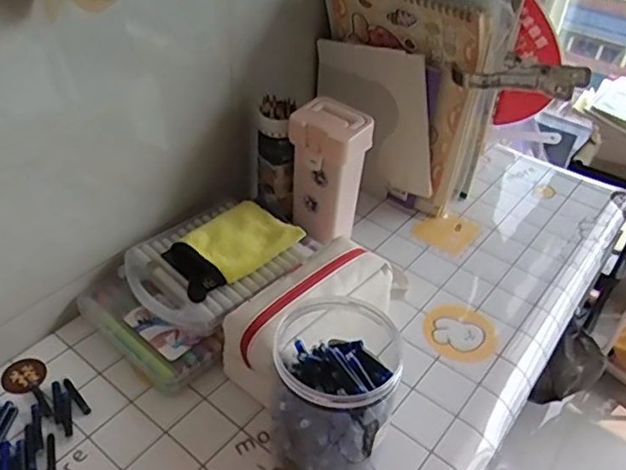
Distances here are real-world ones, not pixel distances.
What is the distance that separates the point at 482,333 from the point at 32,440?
471 mm

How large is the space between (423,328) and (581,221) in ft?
1.114

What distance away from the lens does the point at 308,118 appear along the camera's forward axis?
2.129 feet

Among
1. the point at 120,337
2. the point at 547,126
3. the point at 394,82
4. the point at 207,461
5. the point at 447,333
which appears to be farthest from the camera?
the point at 547,126

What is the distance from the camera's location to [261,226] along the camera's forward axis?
2.181ft

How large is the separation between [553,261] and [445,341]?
22.3cm

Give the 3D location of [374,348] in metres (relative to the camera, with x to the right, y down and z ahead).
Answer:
(0.058, 0.107, 0.555)

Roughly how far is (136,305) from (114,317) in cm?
2.5

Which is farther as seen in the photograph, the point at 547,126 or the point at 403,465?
the point at 547,126

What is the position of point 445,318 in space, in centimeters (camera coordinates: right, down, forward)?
(15.2, 9.6, 67.6)

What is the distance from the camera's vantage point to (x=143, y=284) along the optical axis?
622 mm

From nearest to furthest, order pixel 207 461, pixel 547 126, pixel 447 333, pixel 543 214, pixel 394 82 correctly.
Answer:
pixel 207 461
pixel 447 333
pixel 394 82
pixel 543 214
pixel 547 126

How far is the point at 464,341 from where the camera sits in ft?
2.146

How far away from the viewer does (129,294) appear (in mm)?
625

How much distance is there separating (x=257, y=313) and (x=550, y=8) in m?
1.358

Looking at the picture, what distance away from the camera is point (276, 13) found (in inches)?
26.97

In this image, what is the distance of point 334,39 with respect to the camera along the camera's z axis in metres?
0.770

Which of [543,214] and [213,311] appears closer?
[213,311]

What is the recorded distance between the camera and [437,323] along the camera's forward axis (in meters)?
0.671

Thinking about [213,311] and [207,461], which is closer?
[207,461]

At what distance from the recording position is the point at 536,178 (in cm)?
91.6

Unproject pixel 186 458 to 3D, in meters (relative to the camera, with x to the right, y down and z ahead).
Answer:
(-0.113, 0.200, 0.521)

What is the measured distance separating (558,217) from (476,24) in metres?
0.349
